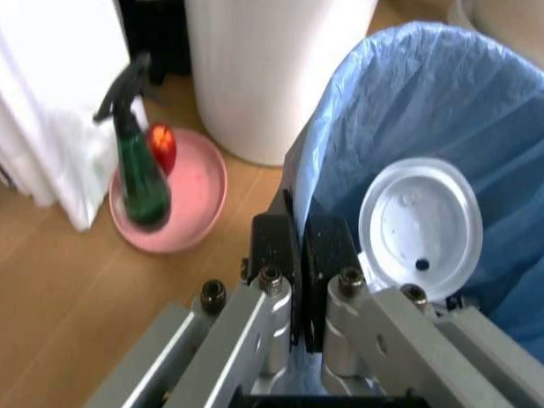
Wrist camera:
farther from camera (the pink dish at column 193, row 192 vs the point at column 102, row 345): the pink dish at column 193, row 192
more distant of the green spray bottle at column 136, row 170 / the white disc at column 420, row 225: the green spray bottle
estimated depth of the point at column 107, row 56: 41.9 centimetres
